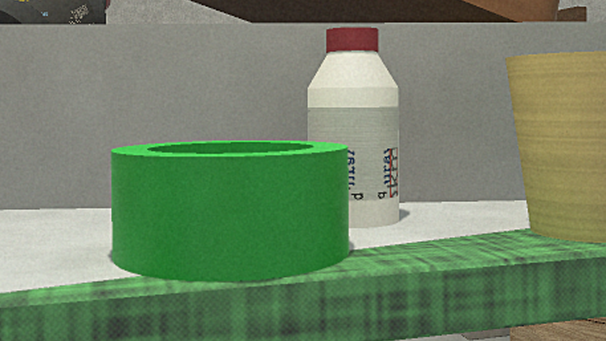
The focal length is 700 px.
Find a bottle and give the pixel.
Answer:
(360,122)

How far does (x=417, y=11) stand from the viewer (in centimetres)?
57.5

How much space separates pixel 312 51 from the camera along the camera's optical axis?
0.46m

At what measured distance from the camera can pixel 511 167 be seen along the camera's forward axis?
475 millimetres

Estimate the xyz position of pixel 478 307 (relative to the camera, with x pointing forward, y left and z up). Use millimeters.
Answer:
(304, -74, -57)

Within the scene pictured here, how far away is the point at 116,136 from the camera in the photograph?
0.46 meters

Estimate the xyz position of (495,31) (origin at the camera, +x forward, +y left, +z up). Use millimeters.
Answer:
(465, -129, 94)

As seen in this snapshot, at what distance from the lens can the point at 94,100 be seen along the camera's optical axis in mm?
455

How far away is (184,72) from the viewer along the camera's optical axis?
45.6 centimetres

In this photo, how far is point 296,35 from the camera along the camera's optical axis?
1.502 ft

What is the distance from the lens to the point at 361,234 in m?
0.37

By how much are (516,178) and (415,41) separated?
0.12 m

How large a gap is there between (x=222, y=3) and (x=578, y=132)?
16.91 inches
